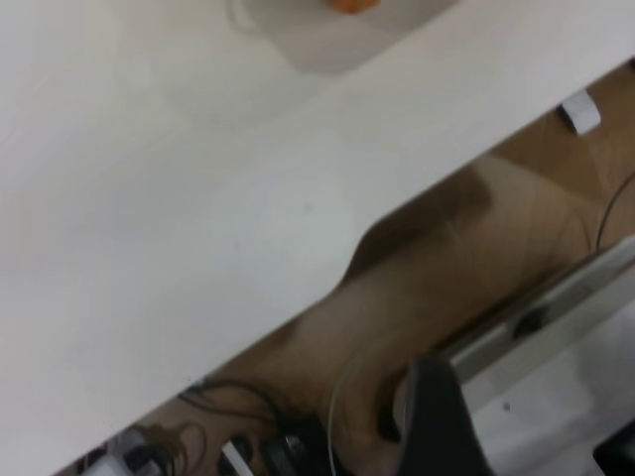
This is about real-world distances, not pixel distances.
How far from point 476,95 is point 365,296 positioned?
853mm

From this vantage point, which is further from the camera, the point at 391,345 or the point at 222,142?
the point at 391,345

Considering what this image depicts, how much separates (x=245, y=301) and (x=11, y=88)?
0.227m

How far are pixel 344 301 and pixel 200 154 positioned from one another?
0.858 m

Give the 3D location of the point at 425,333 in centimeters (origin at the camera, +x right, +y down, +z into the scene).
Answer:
(21.1, 18.5, 126.9)

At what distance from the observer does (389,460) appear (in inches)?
48.85

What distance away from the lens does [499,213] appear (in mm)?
1300

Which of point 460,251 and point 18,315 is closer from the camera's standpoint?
point 18,315

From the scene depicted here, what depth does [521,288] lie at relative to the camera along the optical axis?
1.289 meters

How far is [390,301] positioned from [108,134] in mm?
906

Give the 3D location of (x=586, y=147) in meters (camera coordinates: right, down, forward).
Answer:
(0.567, -0.212, 1.325)

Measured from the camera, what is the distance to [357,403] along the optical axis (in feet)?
4.095

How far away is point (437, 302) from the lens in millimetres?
1277

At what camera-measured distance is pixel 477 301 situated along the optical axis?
128.1 centimetres

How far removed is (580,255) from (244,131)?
1.056m

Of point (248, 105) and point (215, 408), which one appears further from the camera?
point (215, 408)

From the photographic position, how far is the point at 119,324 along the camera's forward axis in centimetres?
42.2

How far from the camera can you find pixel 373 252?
4.195ft

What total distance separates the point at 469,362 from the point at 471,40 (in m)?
0.526

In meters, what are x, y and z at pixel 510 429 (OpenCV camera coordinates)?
(0.223, 0.222, 0.735)

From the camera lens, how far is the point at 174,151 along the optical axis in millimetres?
438
